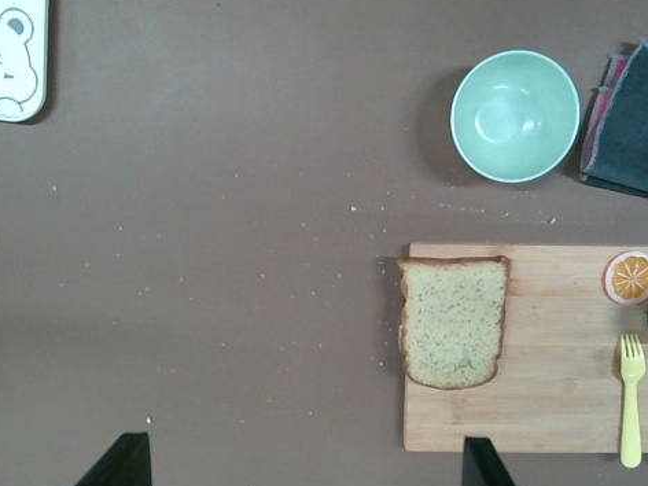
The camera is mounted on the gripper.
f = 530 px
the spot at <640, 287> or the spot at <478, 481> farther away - The spot at <640, 287>
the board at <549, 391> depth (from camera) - 57 cm
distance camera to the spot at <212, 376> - 60 cm
